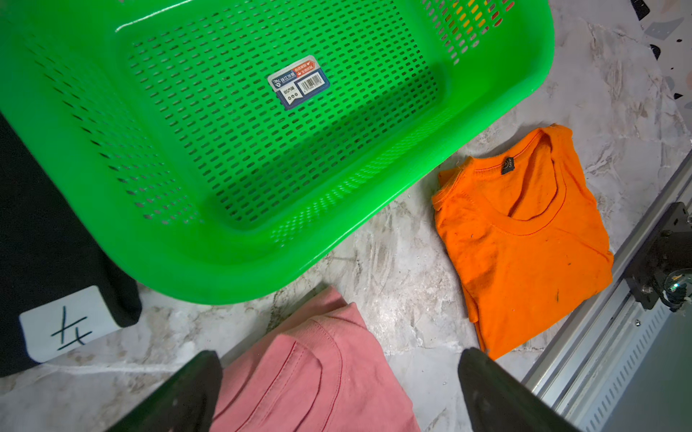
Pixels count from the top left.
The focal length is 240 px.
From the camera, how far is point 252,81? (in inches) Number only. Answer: 9.0
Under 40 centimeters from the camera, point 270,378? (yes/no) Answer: yes
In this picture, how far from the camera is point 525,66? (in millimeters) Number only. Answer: 221
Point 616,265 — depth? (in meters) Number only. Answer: 0.374
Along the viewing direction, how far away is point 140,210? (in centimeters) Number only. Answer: 12.6
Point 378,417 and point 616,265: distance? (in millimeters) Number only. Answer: 432
